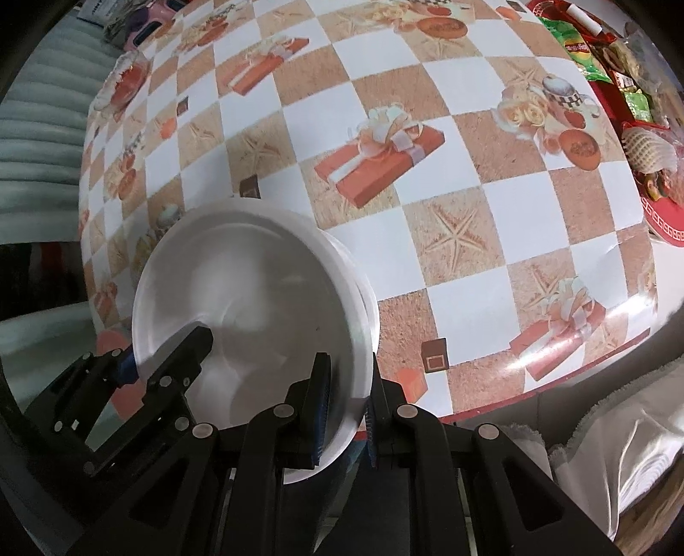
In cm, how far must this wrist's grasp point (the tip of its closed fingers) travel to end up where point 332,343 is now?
1.2

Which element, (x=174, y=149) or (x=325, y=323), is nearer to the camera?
(x=325, y=323)

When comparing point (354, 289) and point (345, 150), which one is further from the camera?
point (345, 150)

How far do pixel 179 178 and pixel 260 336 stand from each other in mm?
218

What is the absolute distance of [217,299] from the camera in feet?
0.476

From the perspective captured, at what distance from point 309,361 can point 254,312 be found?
0.043m

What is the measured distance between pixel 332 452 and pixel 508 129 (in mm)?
257

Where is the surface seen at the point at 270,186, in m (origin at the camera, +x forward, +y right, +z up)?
(0.208, -0.064, 0.088)

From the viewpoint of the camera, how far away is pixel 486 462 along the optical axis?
5.0 cm

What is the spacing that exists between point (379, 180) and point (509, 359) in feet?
0.587

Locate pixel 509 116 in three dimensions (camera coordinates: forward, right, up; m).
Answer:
(0.156, 0.142, 0.149)

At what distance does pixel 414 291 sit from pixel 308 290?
0.305ft

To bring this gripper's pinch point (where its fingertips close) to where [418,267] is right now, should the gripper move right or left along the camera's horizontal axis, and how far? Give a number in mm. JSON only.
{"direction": "right", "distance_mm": 55}

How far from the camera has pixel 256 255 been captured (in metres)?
0.130

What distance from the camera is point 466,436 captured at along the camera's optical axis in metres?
0.066

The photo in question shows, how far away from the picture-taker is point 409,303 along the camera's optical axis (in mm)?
196

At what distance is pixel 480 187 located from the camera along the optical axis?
173 millimetres

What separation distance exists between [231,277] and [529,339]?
0.731 ft

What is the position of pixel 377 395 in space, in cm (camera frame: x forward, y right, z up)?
(8.6, 1.2, -3.7)

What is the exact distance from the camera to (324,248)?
9.2cm

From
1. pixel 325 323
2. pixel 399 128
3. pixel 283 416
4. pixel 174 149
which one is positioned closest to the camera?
pixel 283 416

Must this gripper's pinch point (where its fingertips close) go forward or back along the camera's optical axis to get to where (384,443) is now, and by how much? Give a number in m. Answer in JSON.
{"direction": "back", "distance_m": 0.063}

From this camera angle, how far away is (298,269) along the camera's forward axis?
132 mm

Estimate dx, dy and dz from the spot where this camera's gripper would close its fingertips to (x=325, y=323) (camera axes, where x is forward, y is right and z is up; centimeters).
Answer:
(0.5, -1.1, 1.9)

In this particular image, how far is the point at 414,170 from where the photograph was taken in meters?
0.183

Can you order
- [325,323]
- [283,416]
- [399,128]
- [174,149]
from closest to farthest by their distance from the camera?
[283,416] → [325,323] → [399,128] → [174,149]

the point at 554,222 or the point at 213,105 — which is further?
the point at 213,105
